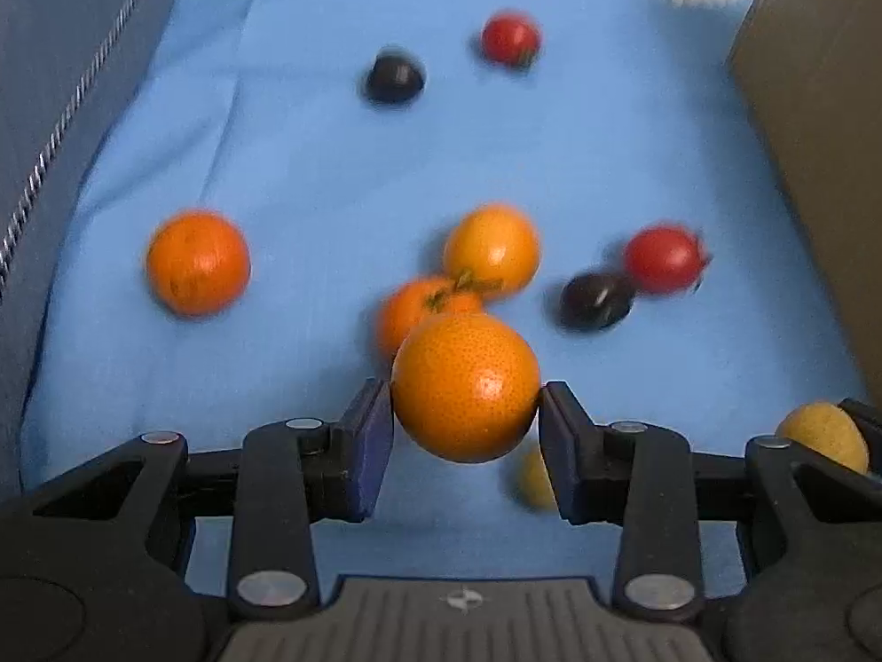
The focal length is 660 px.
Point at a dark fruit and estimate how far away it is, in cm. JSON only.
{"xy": [599, 299], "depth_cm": 24.8}
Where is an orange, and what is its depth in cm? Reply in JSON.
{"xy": [466, 382], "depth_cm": 14.2}
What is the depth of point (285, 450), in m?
0.093
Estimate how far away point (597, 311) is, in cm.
24.8
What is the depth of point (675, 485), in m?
0.083
